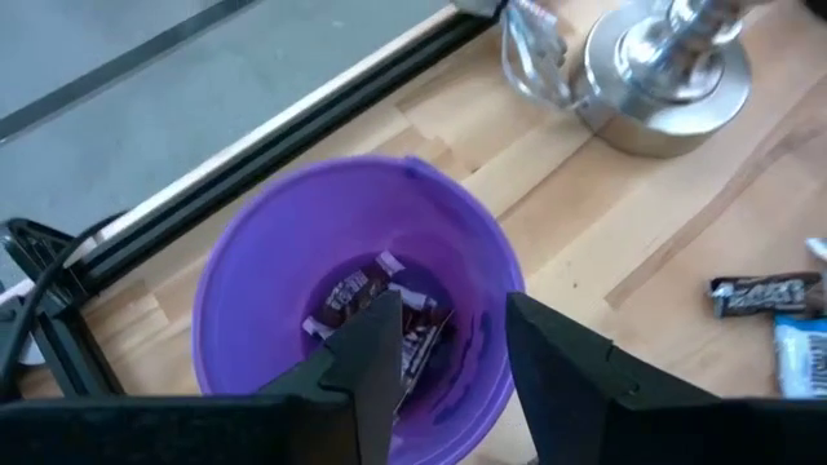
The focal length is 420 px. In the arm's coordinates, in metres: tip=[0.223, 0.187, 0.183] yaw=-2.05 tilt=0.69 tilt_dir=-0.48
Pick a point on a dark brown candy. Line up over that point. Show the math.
Dark brown candy: at (788, 292)
Going straight down, the gripper lands at: (433, 355)
Error right in the image ≈ 0.244 m
Error up in the image ≈ 0.039 m
Image right, in the arm's axes = (cos(yaw), sin(yaw)) = (cos(-2.05), sin(-2.05)) = (-0.461, -0.887)
Image up, in the arm's axes = (-sin(yaw), cos(yaw)) = (0.887, -0.461)
Move = error right * image right + error up * image up = 0.244 * (-0.461, -0.887) + 0.039 * (0.887, -0.461) = (-0.078, -0.234) m
Goal = tip + move = (0.223, 0.187) + (-0.078, -0.234) = (0.145, -0.047) m
Length of the move = sqrt((-0.078)^2 + (-0.234)^2) = 0.247 m
Lined up to begin with (within 0.02 m)? 0.247 >= 0.02, so no
